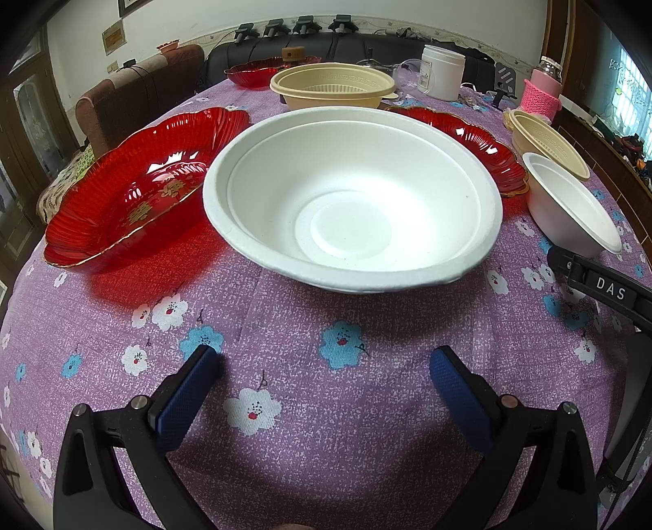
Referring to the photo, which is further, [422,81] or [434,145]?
[422,81]

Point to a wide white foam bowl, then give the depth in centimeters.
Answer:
(352, 200), 15.7 centimeters

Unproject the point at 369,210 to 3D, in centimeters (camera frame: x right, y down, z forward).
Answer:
(2.8, -4.0, 15.3)

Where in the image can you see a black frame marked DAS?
(602, 289)

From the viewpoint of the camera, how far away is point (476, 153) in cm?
20.9

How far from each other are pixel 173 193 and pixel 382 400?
8.26 inches

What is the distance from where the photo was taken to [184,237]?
0.150m

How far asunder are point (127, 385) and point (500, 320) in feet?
0.690

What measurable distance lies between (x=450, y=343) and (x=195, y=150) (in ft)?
0.843

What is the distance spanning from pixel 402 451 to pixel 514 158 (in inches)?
10.32

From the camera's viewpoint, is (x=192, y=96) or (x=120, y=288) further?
(x=192, y=96)

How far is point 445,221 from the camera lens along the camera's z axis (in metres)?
0.130

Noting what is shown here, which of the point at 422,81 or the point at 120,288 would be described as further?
the point at 422,81

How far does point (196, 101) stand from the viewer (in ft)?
1.137

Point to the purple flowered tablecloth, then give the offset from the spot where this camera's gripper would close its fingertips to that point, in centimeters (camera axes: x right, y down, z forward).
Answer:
(326,427), offset (0.1, 3.0, -4.0)

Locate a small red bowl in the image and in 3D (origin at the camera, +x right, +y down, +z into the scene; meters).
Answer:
(261,73), at (-0.115, -0.362, 0.335)

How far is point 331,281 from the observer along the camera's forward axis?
7.2cm

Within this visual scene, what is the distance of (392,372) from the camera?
0.105 meters

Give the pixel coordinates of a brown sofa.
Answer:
(135,106)

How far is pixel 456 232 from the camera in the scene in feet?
0.387

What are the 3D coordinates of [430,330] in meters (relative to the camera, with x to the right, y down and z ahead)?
(0.053, 0.028, 0.116)

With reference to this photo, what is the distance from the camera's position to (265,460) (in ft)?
0.266
